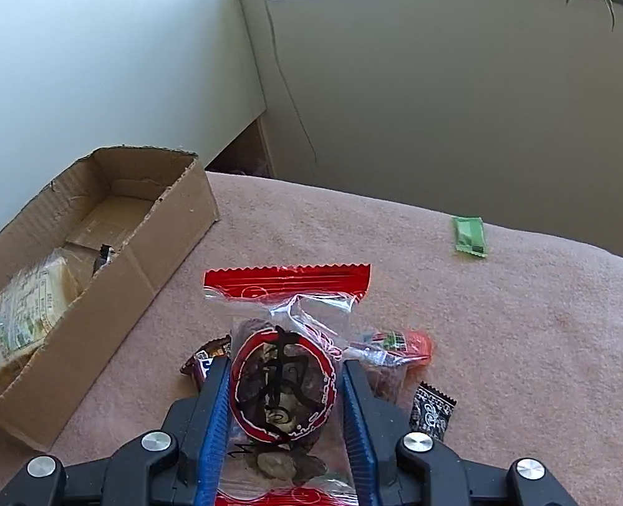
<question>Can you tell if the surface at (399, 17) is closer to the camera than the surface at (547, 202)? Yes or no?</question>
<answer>Yes</answer>
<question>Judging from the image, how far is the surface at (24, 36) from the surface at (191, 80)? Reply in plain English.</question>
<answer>In the real scene, the surface at (24, 36) and the surface at (191, 80) are separated by 0.304 m, point to point.</answer>
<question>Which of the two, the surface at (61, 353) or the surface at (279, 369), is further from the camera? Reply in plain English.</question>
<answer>Between the surface at (61, 353) and the surface at (279, 369), the greater distance from the camera belongs to the surface at (61, 353).</answer>
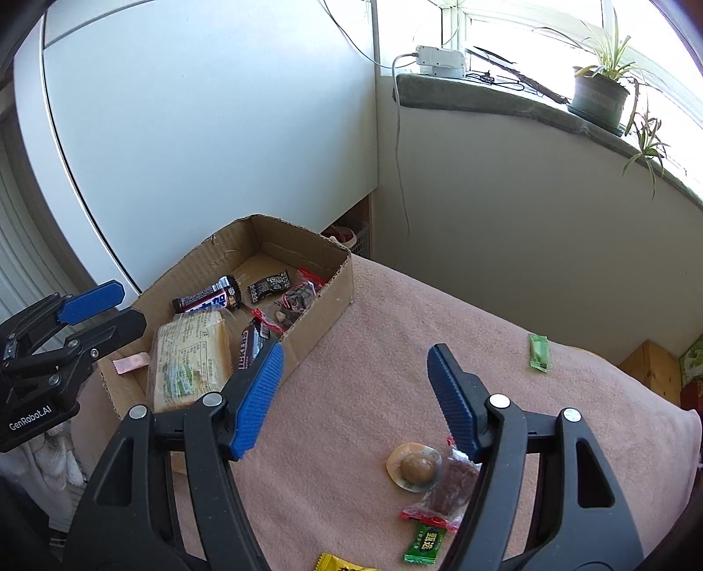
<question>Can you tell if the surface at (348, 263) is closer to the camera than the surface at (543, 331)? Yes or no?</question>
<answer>Yes</answer>
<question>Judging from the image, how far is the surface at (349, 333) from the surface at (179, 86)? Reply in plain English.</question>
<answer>In the real scene, the surface at (349, 333) and the surface at (179, 86) are separated by 0.358 m, point to point.</answer>
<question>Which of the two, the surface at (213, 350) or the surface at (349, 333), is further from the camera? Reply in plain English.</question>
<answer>Between the surface at (213, 350) and the surface at (349, 333), the greater distance from the camera belongs to the surface at (349, 333).</answer>
